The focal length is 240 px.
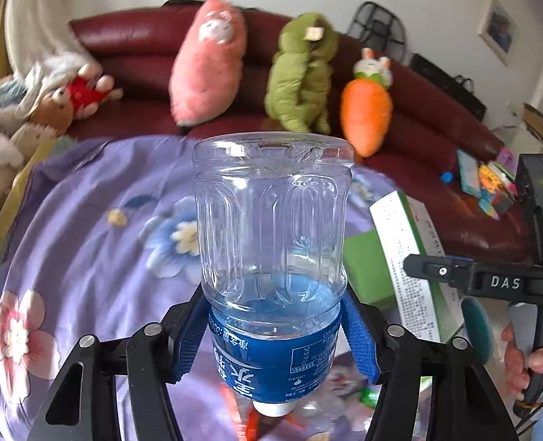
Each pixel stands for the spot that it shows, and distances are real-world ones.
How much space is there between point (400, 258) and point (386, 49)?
1.36 metres

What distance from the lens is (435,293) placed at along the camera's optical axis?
0.15 metres

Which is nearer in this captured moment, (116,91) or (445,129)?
(116,91)

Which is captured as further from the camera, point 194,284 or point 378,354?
point 194,284

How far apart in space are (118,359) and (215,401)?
0.20m

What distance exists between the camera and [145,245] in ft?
1.03

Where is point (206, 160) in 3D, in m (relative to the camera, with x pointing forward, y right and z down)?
(0.080, -0.023, -0.021)

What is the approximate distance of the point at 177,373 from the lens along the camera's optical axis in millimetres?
61

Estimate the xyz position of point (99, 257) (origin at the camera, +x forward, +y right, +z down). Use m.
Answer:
(0.275, -0.252, 0.053)

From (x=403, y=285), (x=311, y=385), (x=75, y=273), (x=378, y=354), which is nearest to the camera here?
(x=378, y=354)

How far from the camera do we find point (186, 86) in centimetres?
68.2

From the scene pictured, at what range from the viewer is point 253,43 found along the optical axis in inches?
30.45

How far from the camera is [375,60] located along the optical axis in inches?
31.83

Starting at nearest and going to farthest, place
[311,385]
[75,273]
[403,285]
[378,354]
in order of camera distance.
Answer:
[378,354], [311,385], [403,285], [75,273]

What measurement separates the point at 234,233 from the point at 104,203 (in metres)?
0.38

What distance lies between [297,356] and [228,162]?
75 millimetres

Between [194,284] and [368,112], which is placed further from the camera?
[368,112]

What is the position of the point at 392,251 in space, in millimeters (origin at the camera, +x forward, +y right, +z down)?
(185, 106, 27)

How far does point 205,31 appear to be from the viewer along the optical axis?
62.8cm

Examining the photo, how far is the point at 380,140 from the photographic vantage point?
0.90m

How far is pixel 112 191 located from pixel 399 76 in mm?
1244

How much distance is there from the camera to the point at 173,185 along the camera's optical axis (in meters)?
0.41

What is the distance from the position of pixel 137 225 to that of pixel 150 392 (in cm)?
34.2
